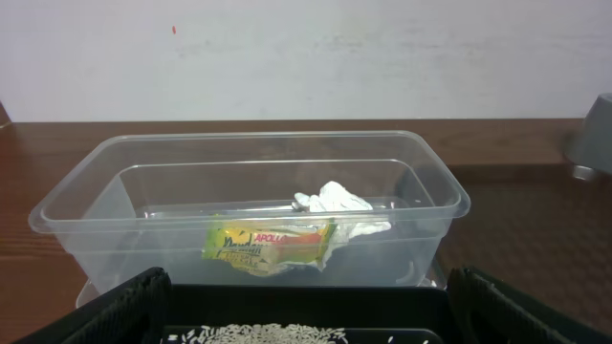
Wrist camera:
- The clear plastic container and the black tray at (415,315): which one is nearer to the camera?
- The black tray
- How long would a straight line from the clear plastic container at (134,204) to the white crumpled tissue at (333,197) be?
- 21.7 cm
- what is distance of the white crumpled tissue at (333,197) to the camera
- 33.3 cm
